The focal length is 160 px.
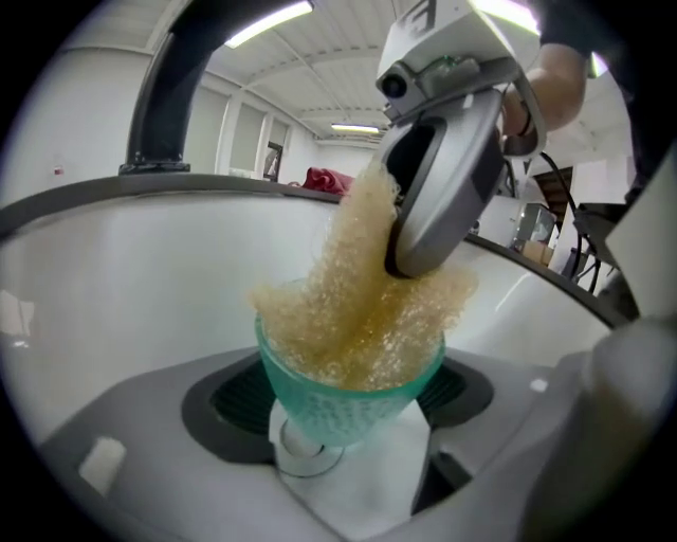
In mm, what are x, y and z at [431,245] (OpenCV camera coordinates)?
(48, -12, 78)

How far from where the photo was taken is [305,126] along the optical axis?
11.996 ft

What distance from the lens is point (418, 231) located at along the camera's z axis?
76 mm

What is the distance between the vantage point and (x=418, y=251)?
0.262 ft

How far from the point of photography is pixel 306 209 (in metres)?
0.183

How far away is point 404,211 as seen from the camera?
81mm

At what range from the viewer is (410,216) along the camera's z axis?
0.079 metres

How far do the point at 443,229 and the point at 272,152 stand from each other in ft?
15.635

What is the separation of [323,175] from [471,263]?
0.250 meters

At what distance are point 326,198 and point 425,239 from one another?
0.179 m

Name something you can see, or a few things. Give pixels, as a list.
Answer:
- yellow sponge (364, 308)
- teal cup (348, 408)

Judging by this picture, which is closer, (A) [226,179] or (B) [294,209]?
(A) [226,179]

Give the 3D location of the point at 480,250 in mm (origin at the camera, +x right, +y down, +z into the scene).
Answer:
(190, -24, 177)

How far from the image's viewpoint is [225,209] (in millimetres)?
96

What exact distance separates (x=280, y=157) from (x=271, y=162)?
0.336 m

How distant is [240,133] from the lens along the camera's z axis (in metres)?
2.352

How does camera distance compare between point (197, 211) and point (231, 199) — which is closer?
point (197, 211)
